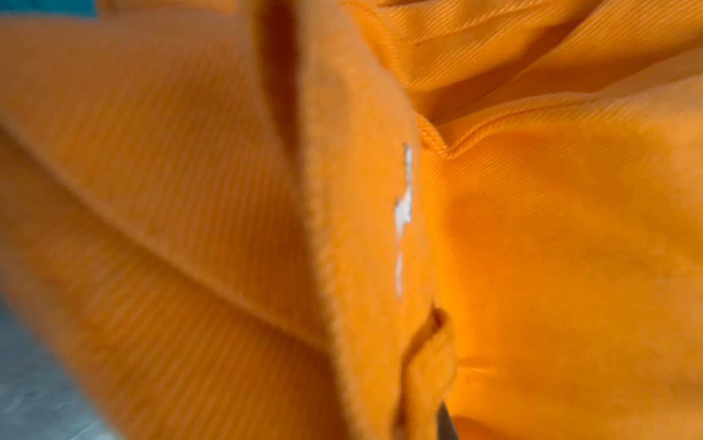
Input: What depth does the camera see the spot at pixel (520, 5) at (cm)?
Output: 11.6 centimetres.
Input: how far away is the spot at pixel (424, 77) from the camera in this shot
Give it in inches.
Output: 5.2 inches.
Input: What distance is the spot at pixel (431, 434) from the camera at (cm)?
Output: 6.2 centimetres.
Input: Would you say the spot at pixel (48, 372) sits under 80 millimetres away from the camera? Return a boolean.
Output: False
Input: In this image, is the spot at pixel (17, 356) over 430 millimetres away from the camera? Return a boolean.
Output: False
